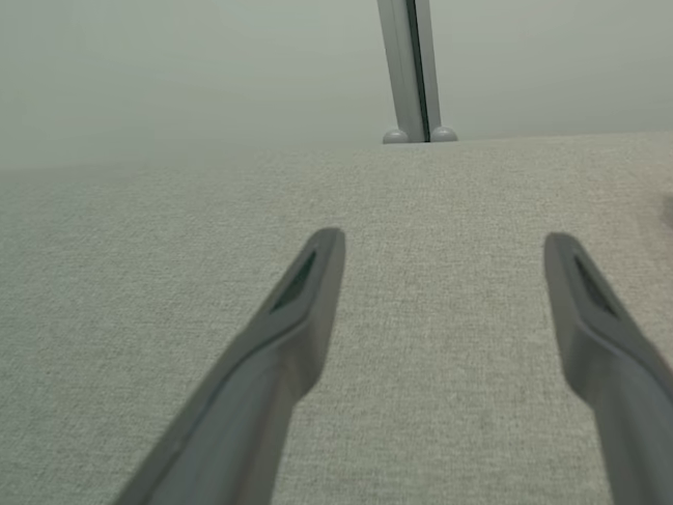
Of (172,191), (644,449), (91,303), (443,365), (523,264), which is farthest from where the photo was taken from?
(172,191)

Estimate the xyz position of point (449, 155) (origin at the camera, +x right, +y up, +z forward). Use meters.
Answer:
(0.092, 0.080, 0.405)

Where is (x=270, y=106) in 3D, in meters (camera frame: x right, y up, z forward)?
(-0.093, 0.211, 0.755)

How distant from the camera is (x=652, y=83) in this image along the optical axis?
1.885 ft

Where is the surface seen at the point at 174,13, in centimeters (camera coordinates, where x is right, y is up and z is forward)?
(-21.2, 31.8, 71.1)

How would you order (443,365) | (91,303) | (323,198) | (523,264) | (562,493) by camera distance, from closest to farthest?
(562,493)
(443,365)
(523,264)
(91,303)
(323,198)

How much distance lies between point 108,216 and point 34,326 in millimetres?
116

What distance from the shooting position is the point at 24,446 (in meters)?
0.255

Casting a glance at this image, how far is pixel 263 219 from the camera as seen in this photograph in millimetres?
364

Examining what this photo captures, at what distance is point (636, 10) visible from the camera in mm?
531

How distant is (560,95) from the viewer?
623 mm

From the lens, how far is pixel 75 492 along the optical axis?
0.230 m

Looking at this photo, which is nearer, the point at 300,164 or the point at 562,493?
the point at 562,493

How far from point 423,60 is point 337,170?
1.062 ft

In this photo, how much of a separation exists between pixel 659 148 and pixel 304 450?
333mm

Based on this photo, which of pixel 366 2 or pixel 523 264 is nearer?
pixel 523 264

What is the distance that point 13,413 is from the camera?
27.2 centimetres

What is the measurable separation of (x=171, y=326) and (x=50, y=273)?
0.119 meters

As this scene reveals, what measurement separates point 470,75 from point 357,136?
0.190 metres

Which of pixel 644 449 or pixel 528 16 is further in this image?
pixel 528 16

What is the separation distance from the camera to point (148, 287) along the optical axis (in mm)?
325

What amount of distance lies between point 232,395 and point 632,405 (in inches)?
2.19

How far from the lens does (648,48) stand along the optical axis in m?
0.551
